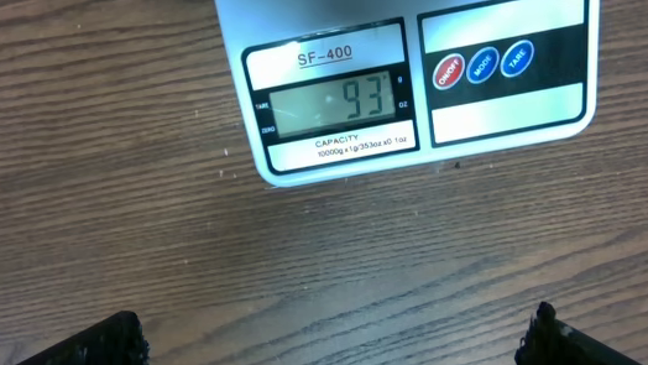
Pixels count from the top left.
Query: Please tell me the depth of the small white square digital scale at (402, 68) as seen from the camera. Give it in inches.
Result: 6.6 in
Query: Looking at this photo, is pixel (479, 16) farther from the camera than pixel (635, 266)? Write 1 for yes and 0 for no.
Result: 0
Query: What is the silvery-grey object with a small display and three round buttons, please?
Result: A digital kitchen scale.
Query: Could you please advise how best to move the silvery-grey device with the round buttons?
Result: Grip its sides gently, avoiding the buttons.
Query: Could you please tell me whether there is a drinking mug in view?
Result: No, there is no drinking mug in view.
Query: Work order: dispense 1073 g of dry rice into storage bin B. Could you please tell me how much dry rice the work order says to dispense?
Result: The work order says to dispense 1073 g of dry rice.
